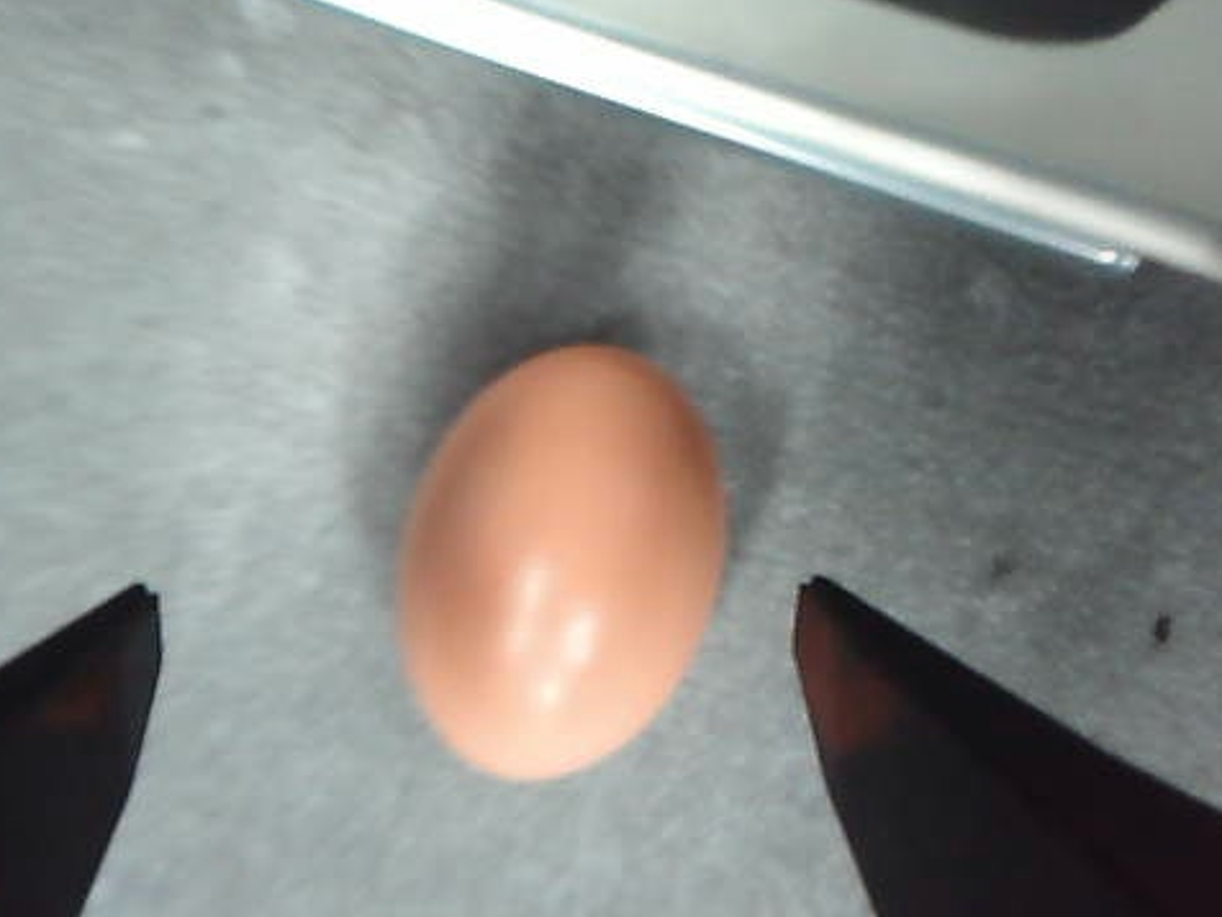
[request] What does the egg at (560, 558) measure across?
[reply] About 44 mm.
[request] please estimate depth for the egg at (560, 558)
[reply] About 148 mm.
